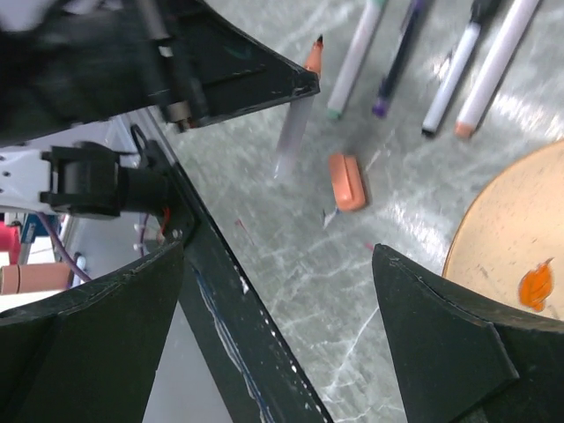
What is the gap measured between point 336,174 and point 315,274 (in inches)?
3.59

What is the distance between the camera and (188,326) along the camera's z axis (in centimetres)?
44.1

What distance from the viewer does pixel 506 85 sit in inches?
8.27

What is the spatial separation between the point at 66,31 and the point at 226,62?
8.6 centimetres

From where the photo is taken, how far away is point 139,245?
0.549 metres

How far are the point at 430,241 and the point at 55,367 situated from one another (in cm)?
22.2

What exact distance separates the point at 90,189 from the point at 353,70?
31.5cm

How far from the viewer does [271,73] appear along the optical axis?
22.5 cm

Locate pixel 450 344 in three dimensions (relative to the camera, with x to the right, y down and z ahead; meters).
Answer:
(0.036, 0.030, 0.076)

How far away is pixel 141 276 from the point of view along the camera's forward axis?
4.27 inches

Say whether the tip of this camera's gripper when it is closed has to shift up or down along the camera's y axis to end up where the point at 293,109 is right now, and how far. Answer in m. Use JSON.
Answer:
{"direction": "up", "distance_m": 0.089}

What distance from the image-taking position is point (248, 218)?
1.235 feet

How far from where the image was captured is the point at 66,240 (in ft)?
2.862

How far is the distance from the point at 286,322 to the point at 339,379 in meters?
0.070

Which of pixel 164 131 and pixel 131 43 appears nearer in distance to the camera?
pixel 131 43

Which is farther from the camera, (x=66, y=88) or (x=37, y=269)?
(x=37, y=269)

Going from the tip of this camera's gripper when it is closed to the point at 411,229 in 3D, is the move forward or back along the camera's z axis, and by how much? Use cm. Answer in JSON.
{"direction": "forward", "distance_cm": 9.8}

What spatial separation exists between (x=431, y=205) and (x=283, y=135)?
4.54 inches

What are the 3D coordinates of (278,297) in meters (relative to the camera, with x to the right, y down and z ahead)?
(-0.010, 0.086, 0.338)

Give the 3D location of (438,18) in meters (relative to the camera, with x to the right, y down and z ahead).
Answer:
(0.106, -0.135, 0.242)

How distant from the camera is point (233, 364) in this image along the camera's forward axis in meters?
0.373

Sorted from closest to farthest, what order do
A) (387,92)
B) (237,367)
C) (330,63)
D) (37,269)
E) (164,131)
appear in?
(387,92) < (330,63) < (237,367) < (164,131) < (37,269)

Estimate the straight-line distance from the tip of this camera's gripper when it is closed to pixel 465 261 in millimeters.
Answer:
120

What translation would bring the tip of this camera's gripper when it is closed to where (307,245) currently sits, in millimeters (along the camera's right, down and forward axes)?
(22, 14, 166)

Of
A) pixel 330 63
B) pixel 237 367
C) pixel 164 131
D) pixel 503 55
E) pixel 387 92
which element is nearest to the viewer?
pixel 503 55

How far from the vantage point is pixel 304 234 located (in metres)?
0.318

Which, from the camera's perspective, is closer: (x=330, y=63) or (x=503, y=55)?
(x=503, y=55)
